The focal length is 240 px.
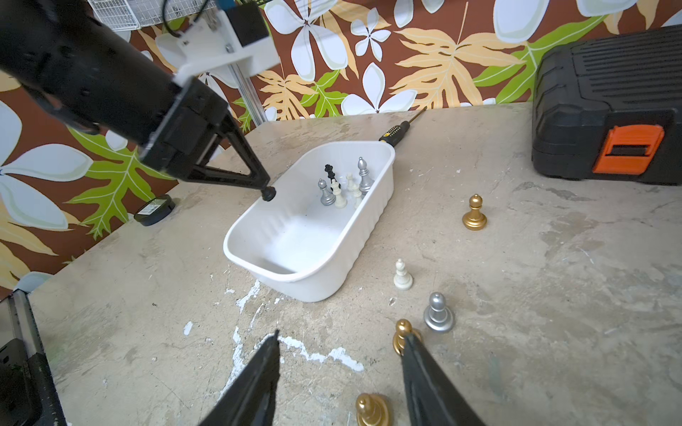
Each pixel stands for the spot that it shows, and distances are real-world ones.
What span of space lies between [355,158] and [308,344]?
26.6 centimetres

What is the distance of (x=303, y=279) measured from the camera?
226 millimetres

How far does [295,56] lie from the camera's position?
687mm

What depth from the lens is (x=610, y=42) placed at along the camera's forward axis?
35.2 centimetres

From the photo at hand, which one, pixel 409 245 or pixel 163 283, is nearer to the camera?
pixel 409 245

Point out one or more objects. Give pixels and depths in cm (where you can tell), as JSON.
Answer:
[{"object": "black round puck", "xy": [153, 210], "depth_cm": 53.5}, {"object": "gold pawn", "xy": [402, 334]}]

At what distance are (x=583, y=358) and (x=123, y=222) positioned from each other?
0.87 m

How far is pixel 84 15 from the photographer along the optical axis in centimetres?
14.5

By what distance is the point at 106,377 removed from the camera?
0.932ft

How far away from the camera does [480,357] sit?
0.19 meters

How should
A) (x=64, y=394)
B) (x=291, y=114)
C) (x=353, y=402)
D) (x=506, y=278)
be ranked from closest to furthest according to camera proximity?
(x=353, y=402)
(x=506, y=278)
(x=64, y=394)
(x=291, y=114)

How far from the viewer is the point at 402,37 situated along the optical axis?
0.53 meters

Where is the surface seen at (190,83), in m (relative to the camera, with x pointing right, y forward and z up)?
(-0.100, 0.160, 0.081)

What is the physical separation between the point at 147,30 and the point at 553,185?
0.90 metres

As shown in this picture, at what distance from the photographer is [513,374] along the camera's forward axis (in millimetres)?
181

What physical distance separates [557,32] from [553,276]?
429 millimetres

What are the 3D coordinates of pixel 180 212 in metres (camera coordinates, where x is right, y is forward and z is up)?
(-0.356, 0.538, 0.000)

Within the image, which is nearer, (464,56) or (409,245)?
(409,245)
